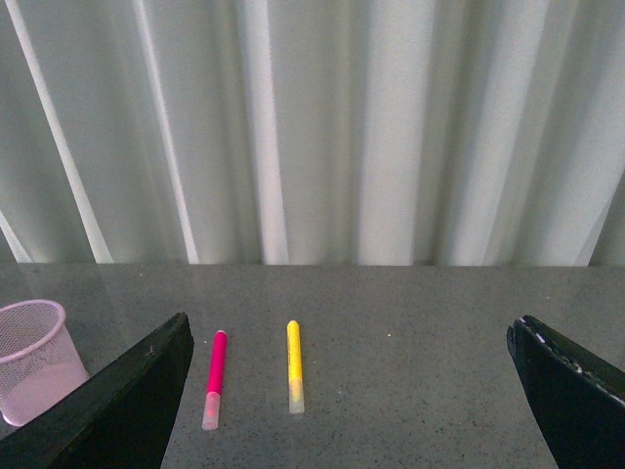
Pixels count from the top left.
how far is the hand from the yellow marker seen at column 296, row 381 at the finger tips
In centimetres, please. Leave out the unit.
35.9

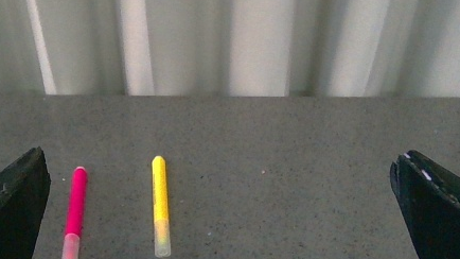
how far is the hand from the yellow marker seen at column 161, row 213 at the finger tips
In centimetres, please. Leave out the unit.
36.5

